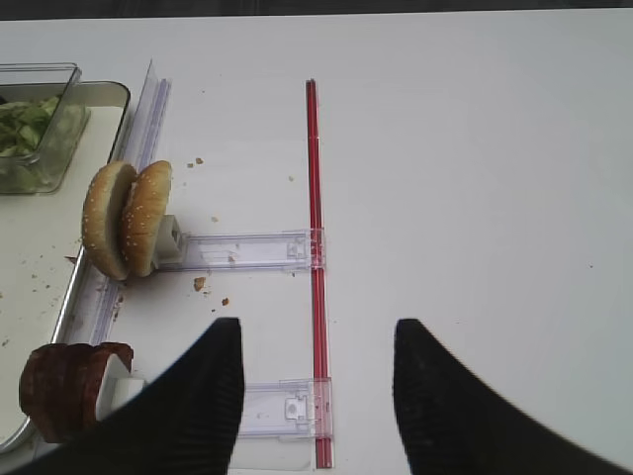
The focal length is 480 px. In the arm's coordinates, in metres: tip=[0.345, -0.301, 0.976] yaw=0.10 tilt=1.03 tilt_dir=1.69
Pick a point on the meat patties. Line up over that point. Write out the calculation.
Meat patties: at (64, 390)
Where the gripper would land: below the picture
Gap right in the picture: about -0.147 m
Gap up in the picture: about 0.037 m
Picture right, in the arm's axes = (cos(yaw), sin(yaw)) = (cos(0.10), sin(0.10)) = (0.995, 0.100)
Picture up, in the arm's axes = (-sin(yaw), cos(yaw)) = (-0.100, 0.995)
Move = gap right * picture right + gap up * picture up = -0.147 * (0.995, 0.100) + 0.037 * (-0.100, 0.995) = (-0.150, 0.022) m
Goal = tip + move = (0.345, -0.301) + (-0.150, 0.022) = (0.195, -0.279) m
Length of the move = sqrt((-0.150)^2 + 0.022^2) = 0.152 m
Lined up before moving (within 0.02 m)? 0.152 >= 0.02, so no
